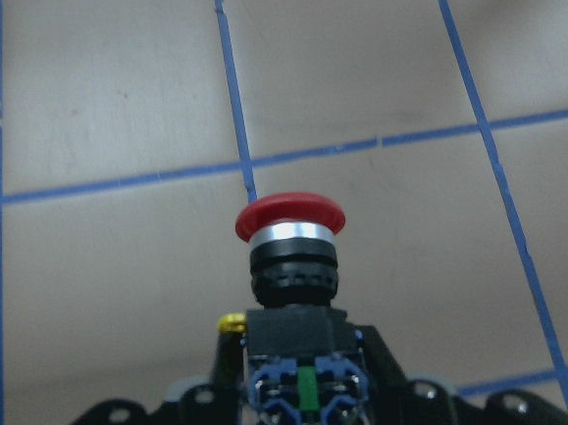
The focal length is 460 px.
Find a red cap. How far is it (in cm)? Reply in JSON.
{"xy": [289, 207], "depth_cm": 16.1}
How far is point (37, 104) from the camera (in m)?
0.429
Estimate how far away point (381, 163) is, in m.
0.414
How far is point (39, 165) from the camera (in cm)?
41.2
